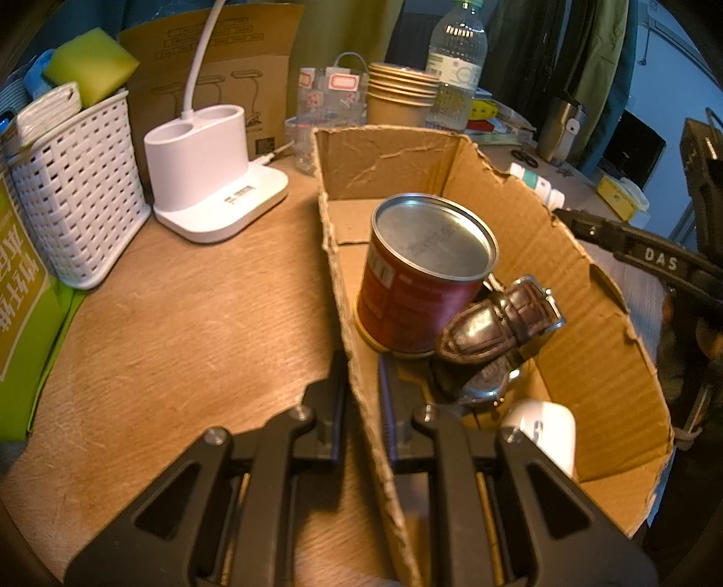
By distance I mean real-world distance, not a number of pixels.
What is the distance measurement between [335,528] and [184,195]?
22.5 cm

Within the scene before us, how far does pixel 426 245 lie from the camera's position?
10.6cm

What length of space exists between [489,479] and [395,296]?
0.074 meters

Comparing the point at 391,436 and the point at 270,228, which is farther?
the point at 270,228

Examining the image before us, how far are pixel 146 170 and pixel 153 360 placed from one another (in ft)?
0.593

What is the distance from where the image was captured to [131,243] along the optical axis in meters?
0.163

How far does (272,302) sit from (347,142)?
12.5 cm

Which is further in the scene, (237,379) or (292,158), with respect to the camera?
(292,158)

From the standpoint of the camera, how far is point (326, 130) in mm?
168

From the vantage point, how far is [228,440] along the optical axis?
0.065 meters

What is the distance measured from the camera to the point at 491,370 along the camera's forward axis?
0.124m

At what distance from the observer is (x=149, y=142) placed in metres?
0.130

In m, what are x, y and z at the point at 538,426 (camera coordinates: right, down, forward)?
(0.080, 0.059, 0.094)

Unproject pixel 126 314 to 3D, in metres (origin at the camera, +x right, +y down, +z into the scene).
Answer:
(-0.143, 0.013, 0.128)

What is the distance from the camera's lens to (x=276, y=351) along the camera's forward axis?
0.134 m

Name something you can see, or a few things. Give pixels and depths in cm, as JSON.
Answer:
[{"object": "cardboard box", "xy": [406, 149], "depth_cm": 19.4}, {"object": "brown strap", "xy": [501, 324], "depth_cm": 8.8}, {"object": "red tin can", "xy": [420, 279], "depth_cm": 9.6}]

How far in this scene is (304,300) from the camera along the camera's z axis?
0.156m

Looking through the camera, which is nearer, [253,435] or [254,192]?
[253,435]
